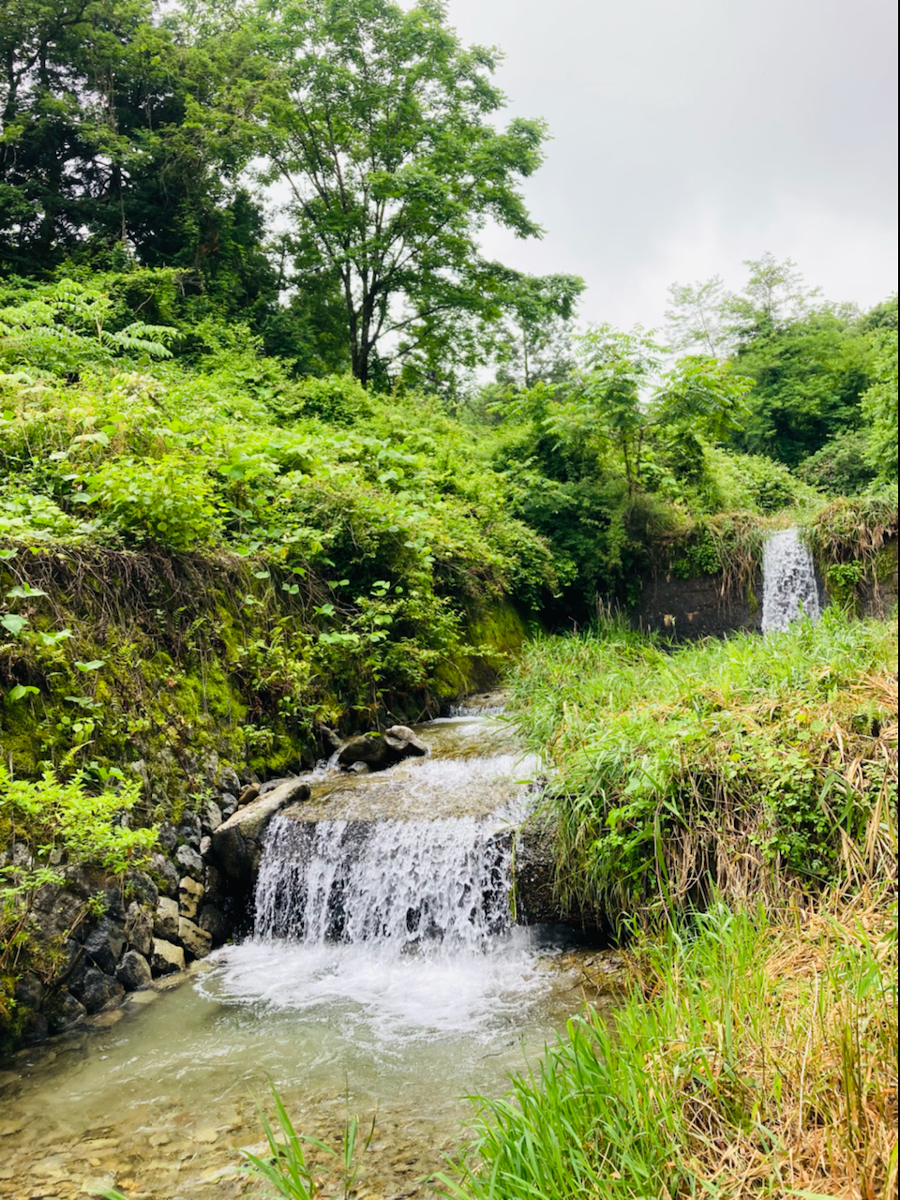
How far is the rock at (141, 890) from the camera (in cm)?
437.1
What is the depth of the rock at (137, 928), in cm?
422.3
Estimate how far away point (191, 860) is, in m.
4.871
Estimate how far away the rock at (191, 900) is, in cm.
475.0
